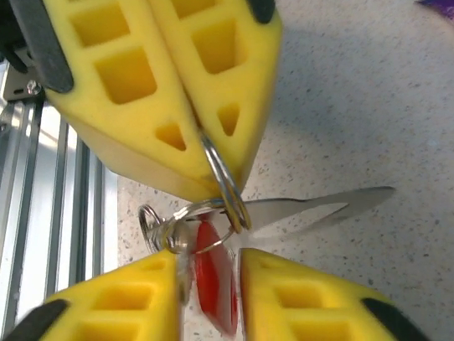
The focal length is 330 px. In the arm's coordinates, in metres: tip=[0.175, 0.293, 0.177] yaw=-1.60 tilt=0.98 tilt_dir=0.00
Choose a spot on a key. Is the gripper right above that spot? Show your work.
Key: at (214, 278)
Going straight down, the gripper lands at: (212, 265)
Gap right in the image: about 0.001 m
Gap up in the image: about -0.004 m
Image right, in the arm's axes = (cos(yaw), sin(yaw)) = (cos(-1.60), sin(-1.60)) = (-0.029, -1.000)
Image up, in the arm's axes = (-sin(yaw), cos(yaw)) = (1.000, -0.029)
Move = gap right * image right + gap up * image up = 0.001 * (-0.029, -1.000) + (-0.004) * (1.000, -0.029) = (-0.004, -0.001) m
Goal = tip + move = (0.175, 0.293) + (-0.004, -0.001) = (0.171, 0.292) m
Distance to move = sqrt((-0.004)^2 + (-0.001)^2) = 0.004 m
Lined up (within 0.02 m)? 0.004 < 0.02, so yes
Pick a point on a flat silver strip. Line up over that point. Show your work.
Flat silver strip: at (315, 205)
Going straight down, the gripper lands at: (212, 265)
Gap right in the image: about 0.077 m
Gap up in the image: about 0.071 m
Image right, in the arm's axes = (cos(yaw), sin(yaw)) = (cos(-1.60), sin(-1.60)) = (-0.029, -1.000)
Image up, in the arm's axes = (-sin(yaw), cos(yaw)) = (1.000, -0.029)
Move = gap right * image right + gap up * image up = 0.077 * (-0.029, -1.000) + 0.071 * (1.000, -0.029) = (0.069, -0.079) m
Goal = tip + move = (0.175, 0.293) + (0.069, -0.079) = (0.244, 0.214) m
Distance to move = sqrt(0.069^2 + (-0.079)^2) = 0.105 m
Lined up to begin with (within 0.02 m)? 0.105 >= 0.02, so no
